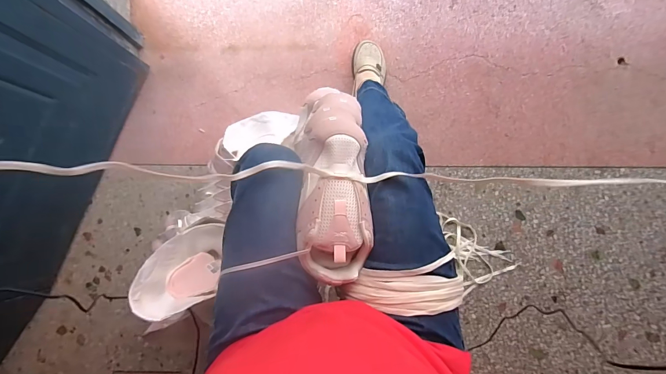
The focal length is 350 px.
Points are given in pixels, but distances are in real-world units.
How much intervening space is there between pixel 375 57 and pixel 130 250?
82.1 cm

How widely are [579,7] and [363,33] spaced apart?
2.062 feet

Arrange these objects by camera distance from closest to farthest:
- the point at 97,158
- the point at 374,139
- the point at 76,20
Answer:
1. the point at 374,139
2. the point at 76,20
3. the point at 97,158

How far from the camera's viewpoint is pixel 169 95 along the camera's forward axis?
3.133 ft

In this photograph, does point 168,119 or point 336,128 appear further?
point 168,119

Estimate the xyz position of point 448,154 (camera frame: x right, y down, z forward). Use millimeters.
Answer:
(310, -86, 944)

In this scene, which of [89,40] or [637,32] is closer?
[89,40]

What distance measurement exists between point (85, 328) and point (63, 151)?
19.23 inches

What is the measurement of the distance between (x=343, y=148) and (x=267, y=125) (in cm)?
43.1

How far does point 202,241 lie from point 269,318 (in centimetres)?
29.7

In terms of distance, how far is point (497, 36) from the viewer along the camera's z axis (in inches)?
38.54

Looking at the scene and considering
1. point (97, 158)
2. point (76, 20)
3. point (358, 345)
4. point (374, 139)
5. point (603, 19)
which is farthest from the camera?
point (603, 19)

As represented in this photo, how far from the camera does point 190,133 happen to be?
0.954 meters

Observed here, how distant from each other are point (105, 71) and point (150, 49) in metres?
0.211

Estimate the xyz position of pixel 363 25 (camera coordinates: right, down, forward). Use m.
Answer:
(0.086, -0.451, 0.981)

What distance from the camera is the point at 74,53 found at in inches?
28.32

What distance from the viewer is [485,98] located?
96.3 cm

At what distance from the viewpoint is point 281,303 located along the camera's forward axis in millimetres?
471

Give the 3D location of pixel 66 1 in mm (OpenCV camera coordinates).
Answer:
(-542, -377, 716)

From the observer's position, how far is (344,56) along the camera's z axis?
96.4 centimetres

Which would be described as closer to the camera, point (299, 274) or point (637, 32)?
point (299, 274)

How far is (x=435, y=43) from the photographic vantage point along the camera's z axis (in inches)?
38.22

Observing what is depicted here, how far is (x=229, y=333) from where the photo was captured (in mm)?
466
